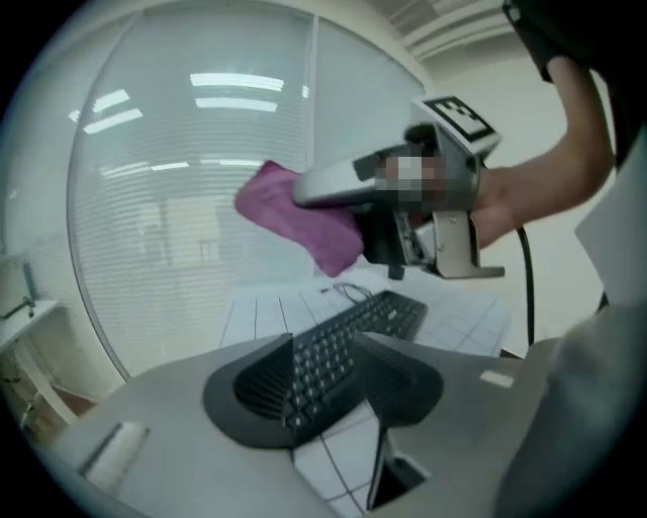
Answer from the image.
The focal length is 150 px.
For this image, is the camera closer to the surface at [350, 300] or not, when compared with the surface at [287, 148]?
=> Yes.
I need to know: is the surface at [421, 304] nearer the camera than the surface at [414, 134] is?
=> No.
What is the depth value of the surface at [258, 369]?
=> 4.3 centimeters.
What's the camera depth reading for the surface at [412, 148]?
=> 9.6 centimeters.
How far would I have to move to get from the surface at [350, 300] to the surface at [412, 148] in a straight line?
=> 40.0 centimeters.
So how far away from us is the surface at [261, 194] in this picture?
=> 14.8 centimeters.
